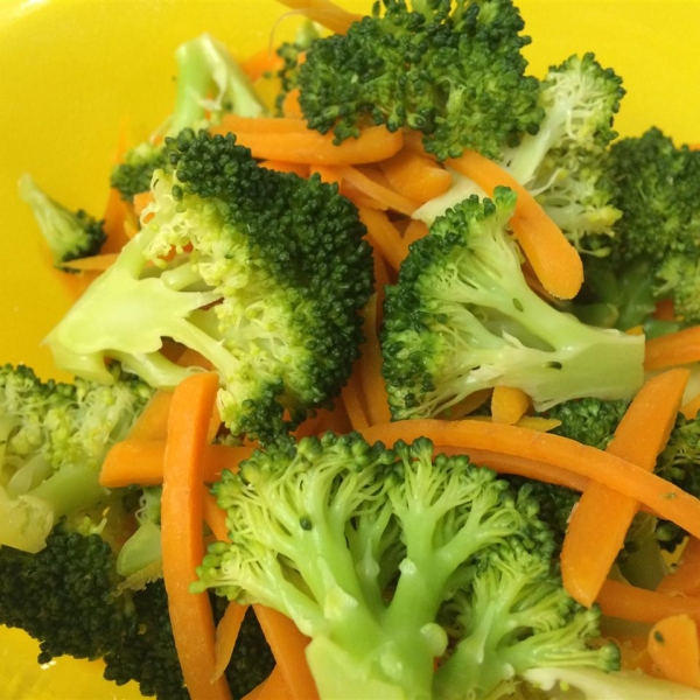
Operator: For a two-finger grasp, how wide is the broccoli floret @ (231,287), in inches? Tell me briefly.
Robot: Around 1.8 in across.
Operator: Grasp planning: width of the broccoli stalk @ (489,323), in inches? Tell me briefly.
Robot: Close to 1.3 in.
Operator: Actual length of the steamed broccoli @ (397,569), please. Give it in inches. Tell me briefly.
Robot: 2.2 in.
